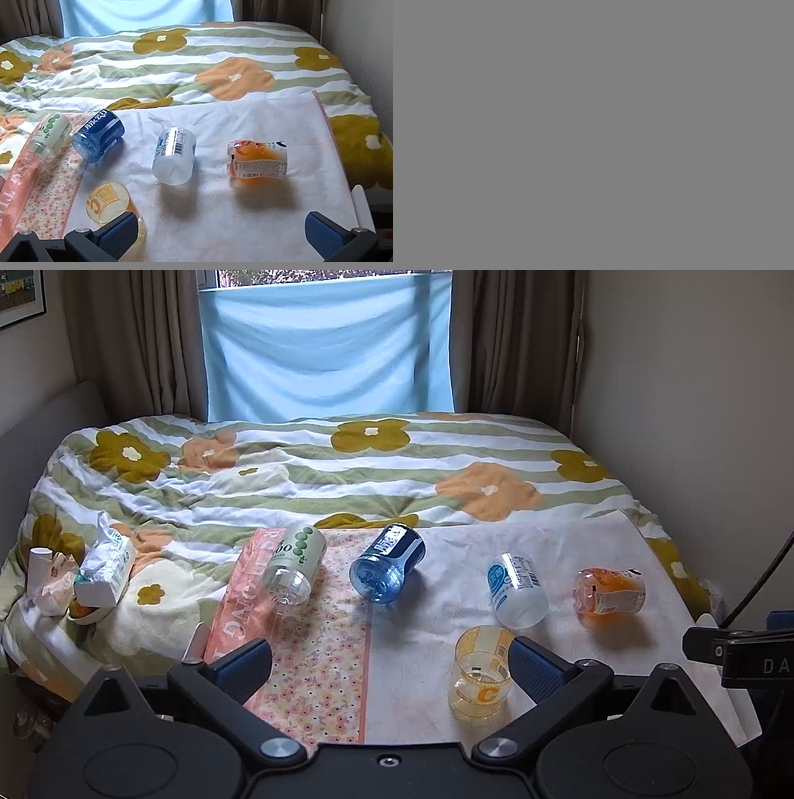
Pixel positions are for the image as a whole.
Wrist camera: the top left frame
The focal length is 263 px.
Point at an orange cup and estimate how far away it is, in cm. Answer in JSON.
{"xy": [257, 159], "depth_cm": 36.9}
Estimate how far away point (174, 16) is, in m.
1.488
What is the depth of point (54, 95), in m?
0.934
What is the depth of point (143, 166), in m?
0.430
